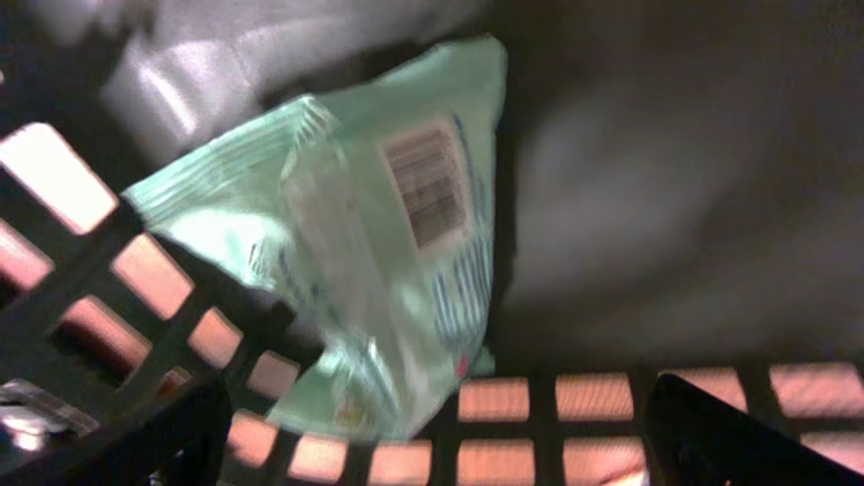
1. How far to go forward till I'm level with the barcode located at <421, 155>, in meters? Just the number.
0.015
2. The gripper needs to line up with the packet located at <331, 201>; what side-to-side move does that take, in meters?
0.018 left
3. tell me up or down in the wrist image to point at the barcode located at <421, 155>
up
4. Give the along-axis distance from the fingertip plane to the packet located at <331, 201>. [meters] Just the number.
0.005
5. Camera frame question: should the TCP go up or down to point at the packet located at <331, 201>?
up
